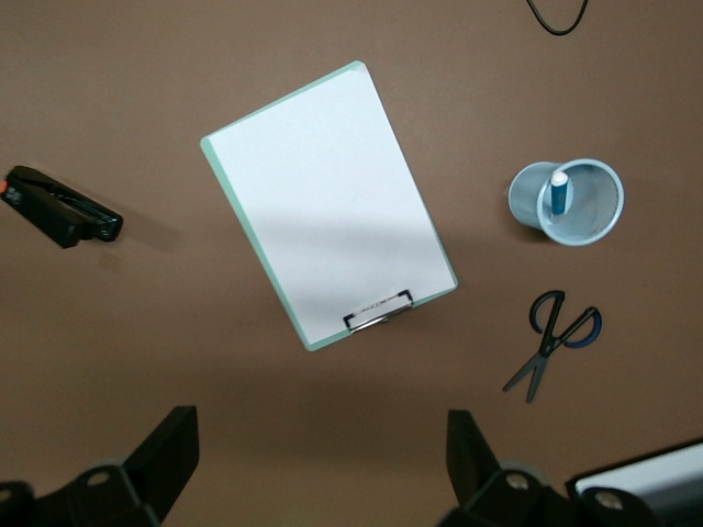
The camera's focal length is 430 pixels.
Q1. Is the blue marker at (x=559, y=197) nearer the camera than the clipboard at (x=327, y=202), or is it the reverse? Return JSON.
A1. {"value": "blue marker"}

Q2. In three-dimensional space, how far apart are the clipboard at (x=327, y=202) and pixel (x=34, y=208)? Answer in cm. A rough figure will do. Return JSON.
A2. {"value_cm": 34}

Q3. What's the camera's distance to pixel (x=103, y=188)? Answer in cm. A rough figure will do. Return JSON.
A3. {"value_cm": 54}

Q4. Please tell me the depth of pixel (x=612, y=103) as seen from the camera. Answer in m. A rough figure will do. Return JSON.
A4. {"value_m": 0.51}

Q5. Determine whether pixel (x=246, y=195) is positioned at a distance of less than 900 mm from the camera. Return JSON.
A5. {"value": true}

